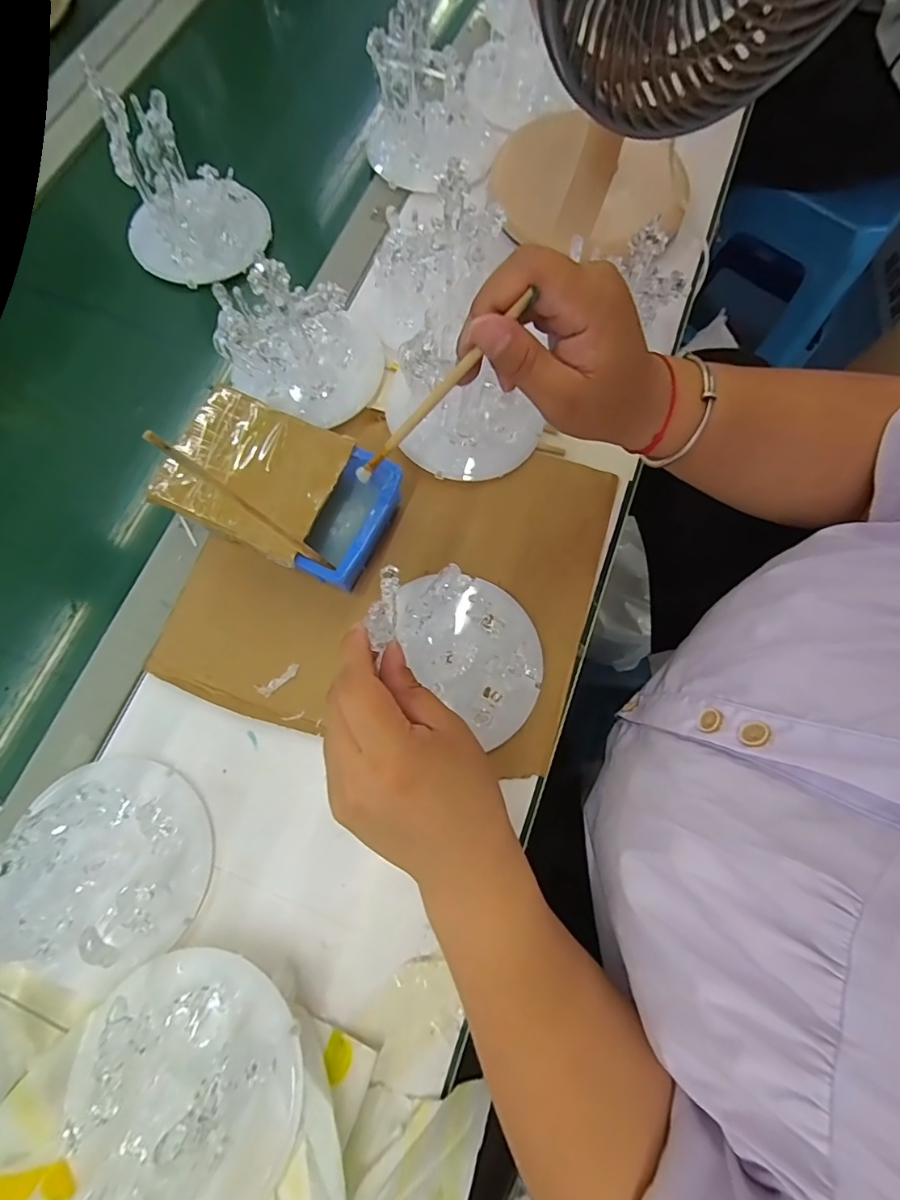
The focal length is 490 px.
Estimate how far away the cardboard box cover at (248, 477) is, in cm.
33.9
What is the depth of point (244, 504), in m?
0.281
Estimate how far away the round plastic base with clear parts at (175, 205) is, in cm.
43.7
